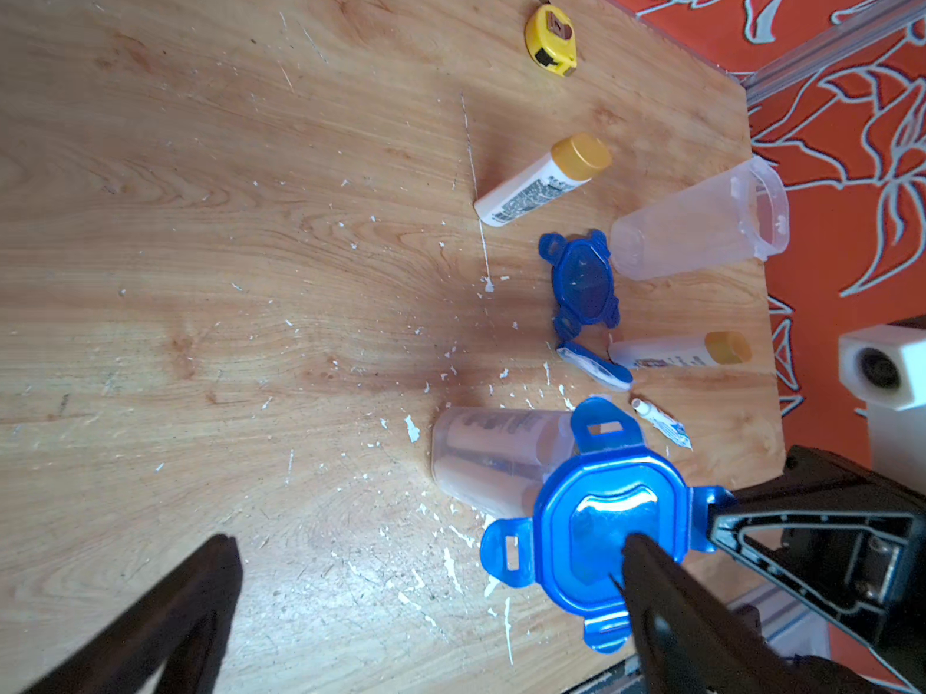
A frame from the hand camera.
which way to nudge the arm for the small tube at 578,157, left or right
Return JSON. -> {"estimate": "right"}
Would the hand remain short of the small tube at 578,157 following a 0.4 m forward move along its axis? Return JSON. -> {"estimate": false}
